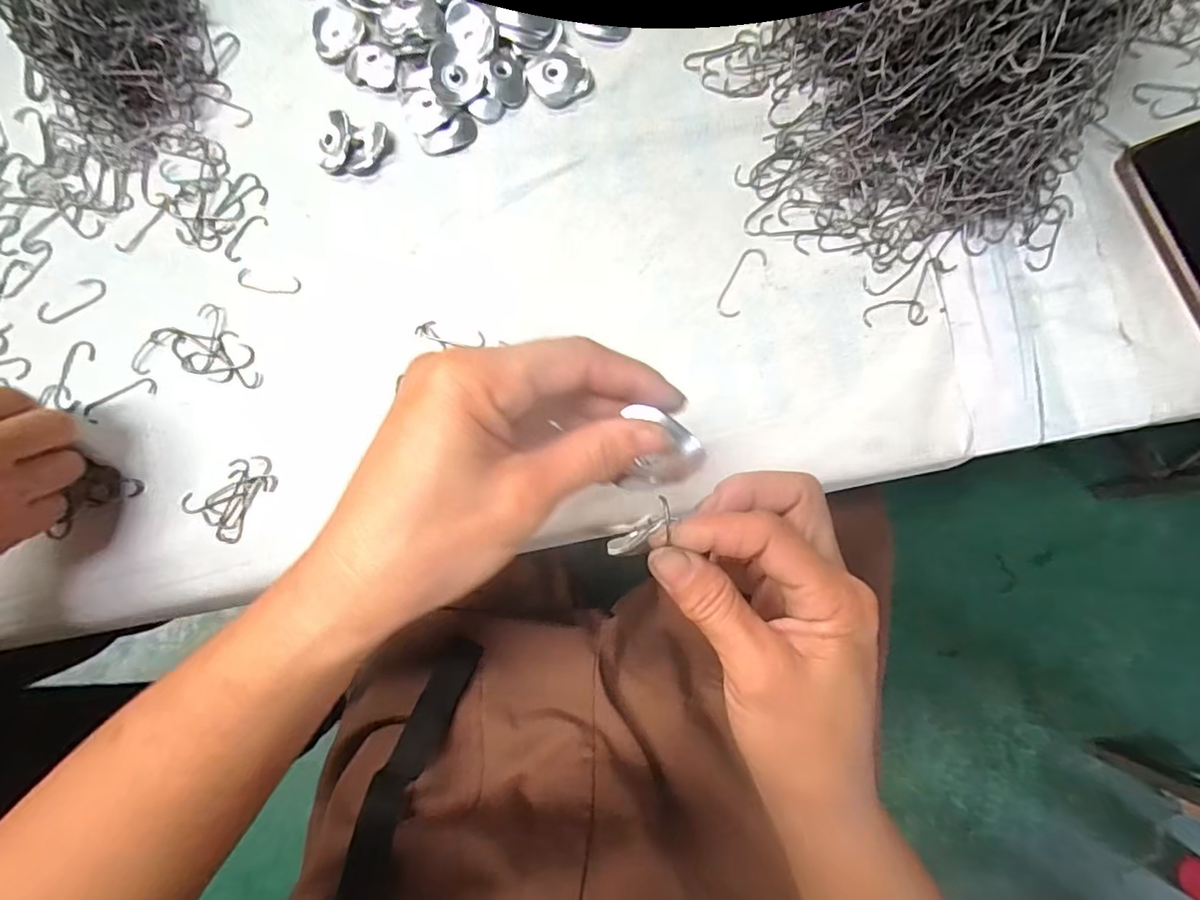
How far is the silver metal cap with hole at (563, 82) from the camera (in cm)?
36.2
